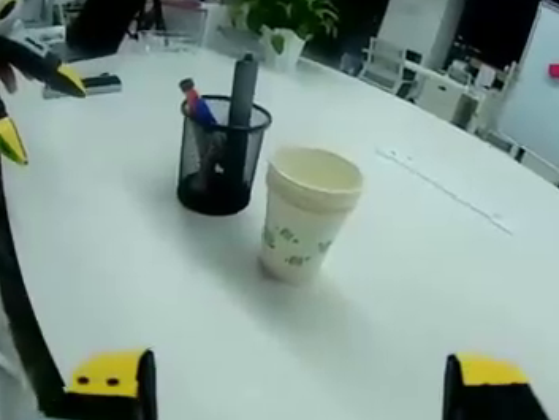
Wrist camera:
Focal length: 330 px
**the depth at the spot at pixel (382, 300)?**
0.285 m

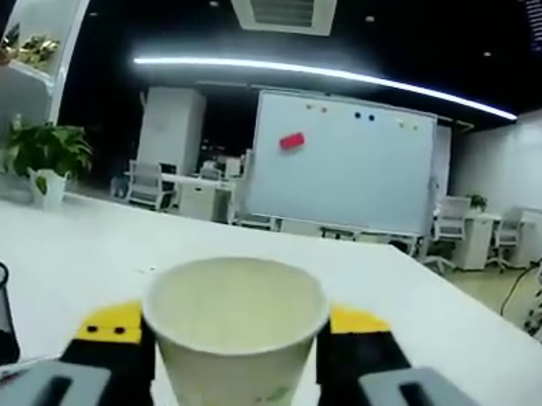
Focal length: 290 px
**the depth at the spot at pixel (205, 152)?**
5.541 m

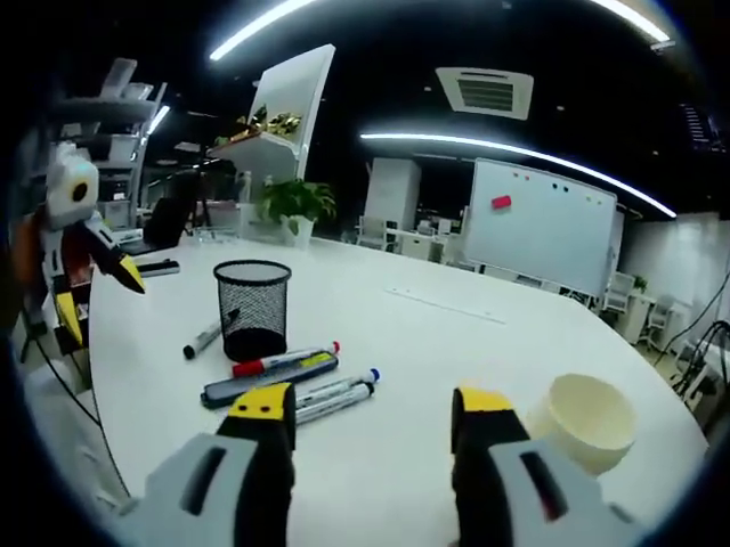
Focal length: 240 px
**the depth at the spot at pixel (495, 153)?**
3.688 m

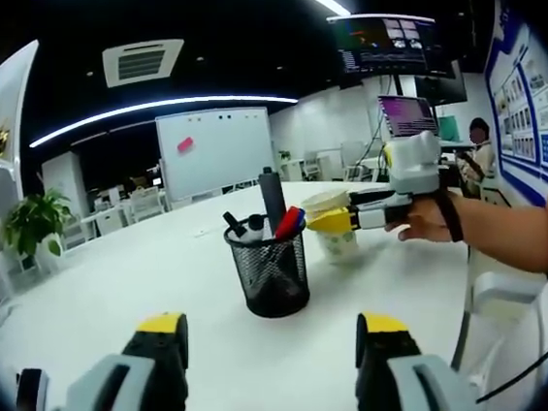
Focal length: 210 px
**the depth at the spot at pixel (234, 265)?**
0.351 m

